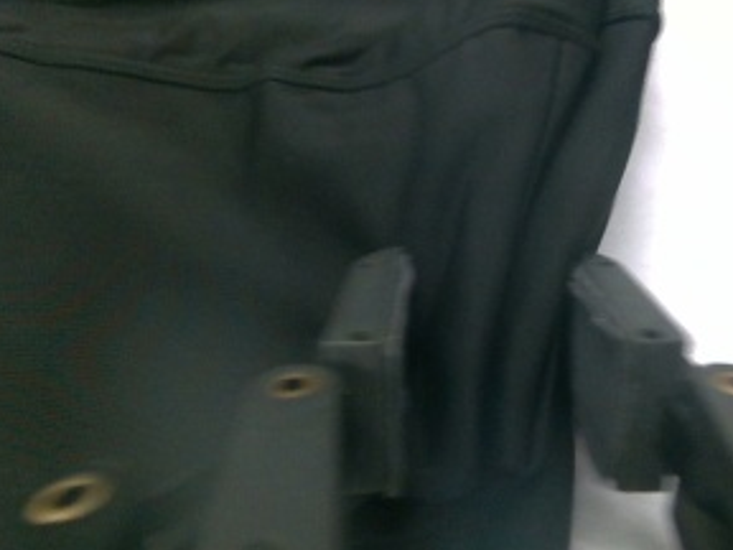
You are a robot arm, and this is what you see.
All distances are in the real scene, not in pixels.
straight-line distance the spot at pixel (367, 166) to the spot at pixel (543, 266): 2.3 inches
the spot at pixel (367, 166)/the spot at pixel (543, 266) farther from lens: the spot at pixel (367, 166)
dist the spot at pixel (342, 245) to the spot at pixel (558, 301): 2.5 inches
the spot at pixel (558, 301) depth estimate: 3.6 inches
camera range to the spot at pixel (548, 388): 3.6 inches
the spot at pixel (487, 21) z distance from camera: 5.2 inches
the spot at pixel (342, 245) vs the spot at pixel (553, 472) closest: the spot at pixel (553, 472)
